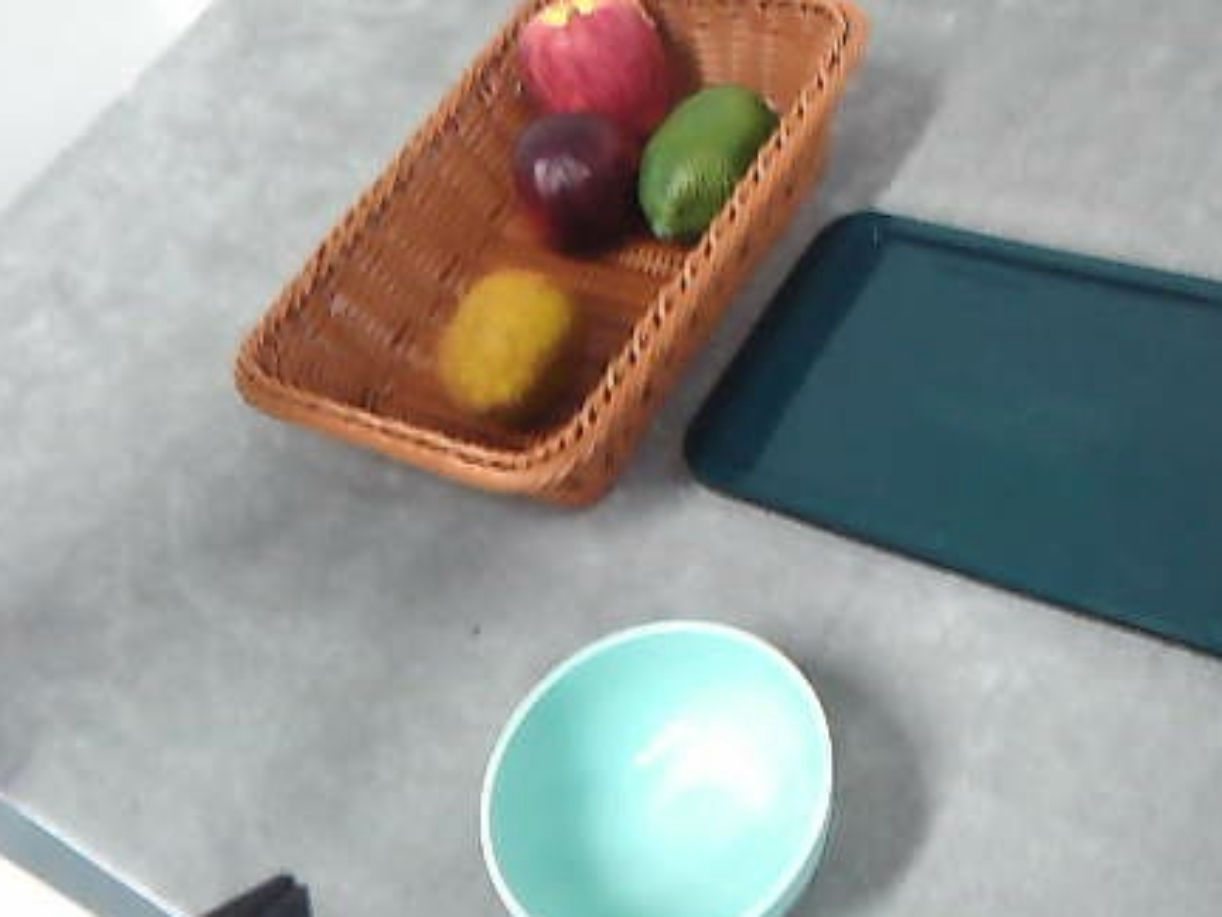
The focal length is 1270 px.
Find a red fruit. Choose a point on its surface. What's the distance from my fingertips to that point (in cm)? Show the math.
Where the fingertips would meet: at (788, 914), depth ≈ 12.3 cm
Red fruit: at (589, 52), depth ≈ 59.6 cm
Ahead = object depth - fingertip depth = 59.6 - 12.3 = 47.3 cm
Right of the fingertips ≈ -8.9 cm
Down from the fingertips ≈ -28.8 cm
Straight-line distance = sqrt(ahead^2 + right^2 + down^2) = sqrt(47.3^2 + (-8.9)^2 + (-28.8)^2) = 56.1 cm
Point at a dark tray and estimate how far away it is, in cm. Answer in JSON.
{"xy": [1141, 448], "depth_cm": 49.7}
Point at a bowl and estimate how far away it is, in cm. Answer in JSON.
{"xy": [657, 779], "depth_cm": 47.3}
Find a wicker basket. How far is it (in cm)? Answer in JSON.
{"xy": [338, 358], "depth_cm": 59.8}
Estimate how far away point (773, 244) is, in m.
0.60
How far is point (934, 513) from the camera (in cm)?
50.5
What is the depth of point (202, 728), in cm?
54.3
